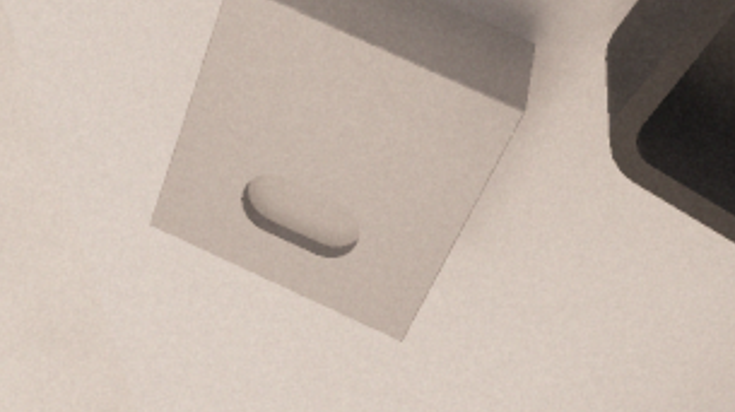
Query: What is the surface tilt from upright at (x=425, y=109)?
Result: 90°.
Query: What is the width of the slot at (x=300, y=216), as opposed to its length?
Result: 0.7 in.
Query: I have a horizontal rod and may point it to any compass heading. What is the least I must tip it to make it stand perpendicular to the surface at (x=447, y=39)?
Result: 0°.
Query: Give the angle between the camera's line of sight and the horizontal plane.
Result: 59°.
